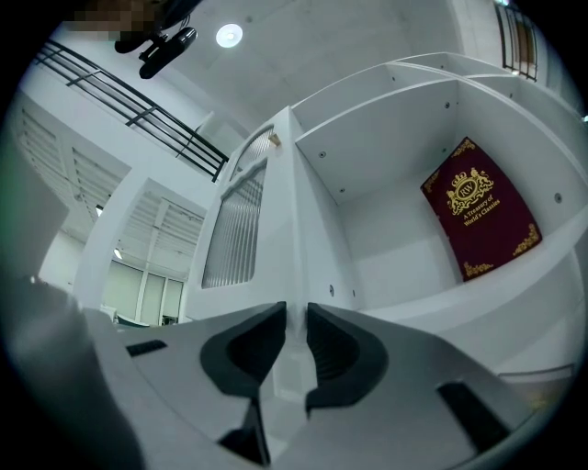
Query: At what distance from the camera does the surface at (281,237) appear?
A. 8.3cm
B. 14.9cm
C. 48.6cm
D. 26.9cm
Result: B.
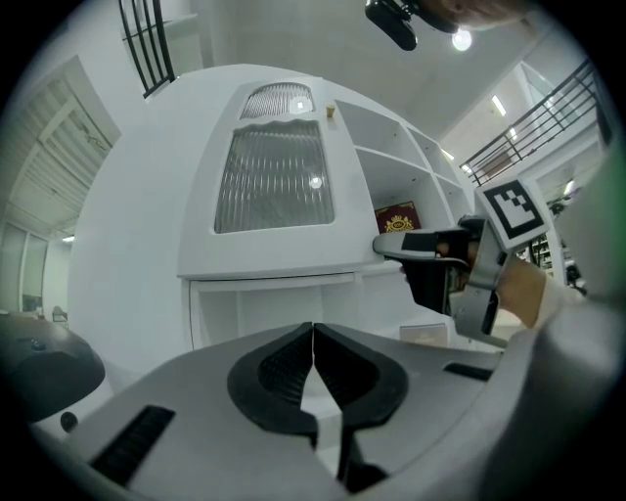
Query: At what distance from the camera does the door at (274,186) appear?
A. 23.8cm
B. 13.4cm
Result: A.
